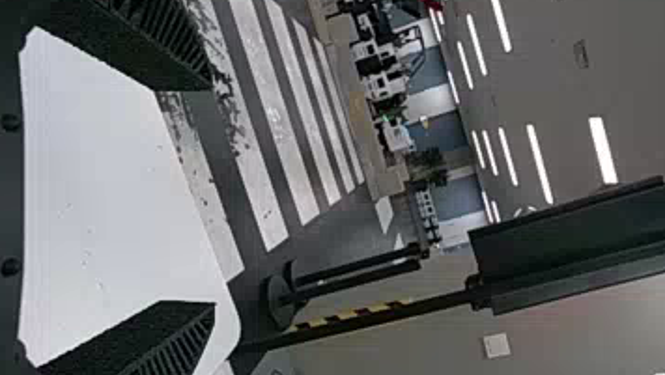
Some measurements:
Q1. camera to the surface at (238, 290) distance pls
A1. 83.1 in

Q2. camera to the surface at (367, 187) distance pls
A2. 254.1 in

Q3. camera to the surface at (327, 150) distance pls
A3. 184.5 in

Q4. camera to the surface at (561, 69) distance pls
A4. 162.8 in

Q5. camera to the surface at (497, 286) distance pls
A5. 53.1 in

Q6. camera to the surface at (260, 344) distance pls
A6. 63.4 in

